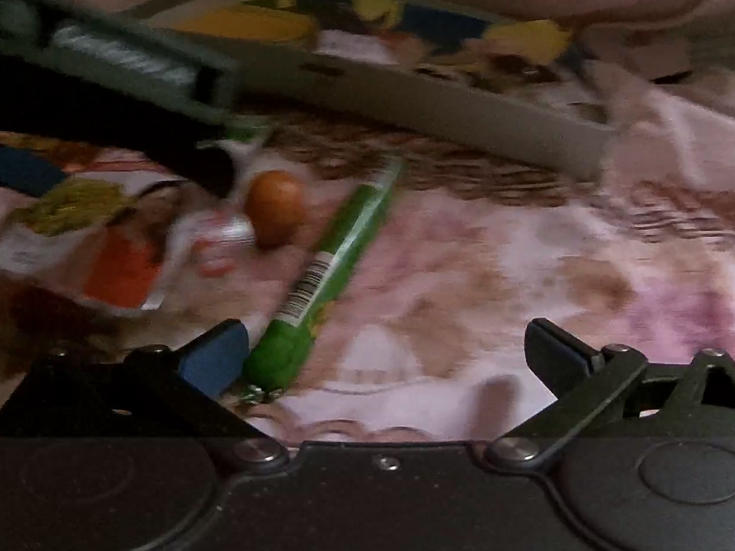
Which way should I slide the picture under the crop box to centre the pouch @ (106,242), right or left?
A. right B. left
A
If the pouch @ (106,242) stays put and the orange ball @ (277,208) is nudged so they touch, which way is the orange ball @ (277,208) nudged, right or left, as the camera sees it?
A. left B. right
A
